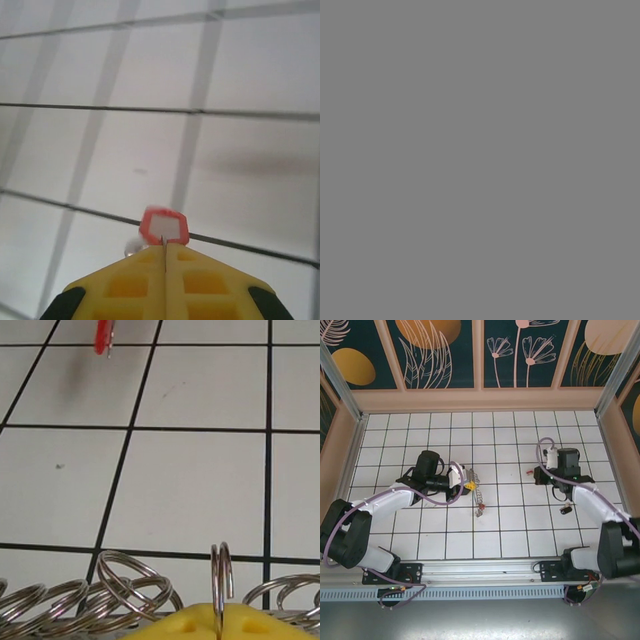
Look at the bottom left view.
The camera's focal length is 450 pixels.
**Question:** Estimate the distance from the camera to pixel (214,445). Give it in cm.
**Answer:** 30.8

**Question:** distance camera pixel (122,394)
Give it in cm.
**Answer:** 35.5

**Question:** Work out how far pixel (48,360) is from pixel (192,539). Give it in cm.
**Answer:** 22.3

**Question:** Work out how far pixel (48,360) is from the camera's viewpoint. Give it in cm.
**Answer:** 39.6

